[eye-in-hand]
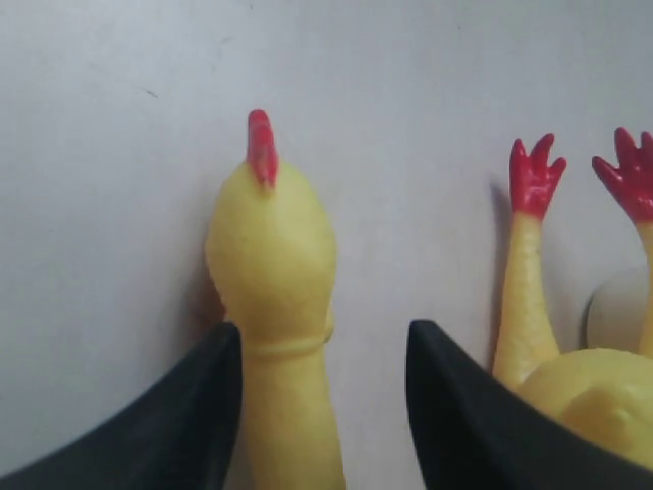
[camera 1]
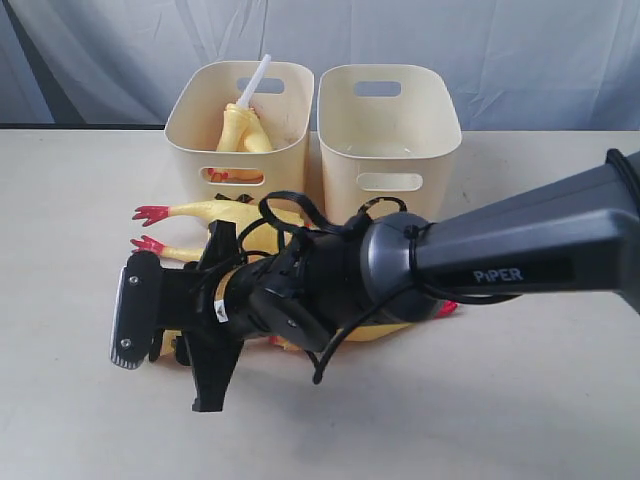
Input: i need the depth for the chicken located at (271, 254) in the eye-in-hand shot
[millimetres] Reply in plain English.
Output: Along the camera's viewing axis, the chicken located at (271, 254) in the eye-in-hand shot is 131mm out.
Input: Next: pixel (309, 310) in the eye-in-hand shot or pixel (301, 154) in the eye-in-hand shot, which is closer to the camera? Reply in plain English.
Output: Measured from the camera, the closer of pixel (309, 310) in the eye-in-hand shot and pixel (301, 154) in the eye-in-hand shot is pixel (309, 310) in the eye-in-hand shot.
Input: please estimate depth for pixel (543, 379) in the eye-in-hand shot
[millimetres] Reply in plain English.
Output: The distance from the camera to pixel (543, 379) in the eye-in-hand shot is 191mm.
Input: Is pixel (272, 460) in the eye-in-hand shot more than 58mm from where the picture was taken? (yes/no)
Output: Yes
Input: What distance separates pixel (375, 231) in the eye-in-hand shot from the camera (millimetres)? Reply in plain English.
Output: Relative to the camera, pixel (375, 231) in the eye-in-hand shot sits at a depth of 216mm.
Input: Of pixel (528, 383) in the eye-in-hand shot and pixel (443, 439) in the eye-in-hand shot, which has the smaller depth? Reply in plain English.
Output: Measured from the camera, the closer of pixel (528, 383) in the eye-in-hand shot and pixel (443, 439) in the eye-in-hand shot is pixel (443, 439) in the eye-in-hand shot.
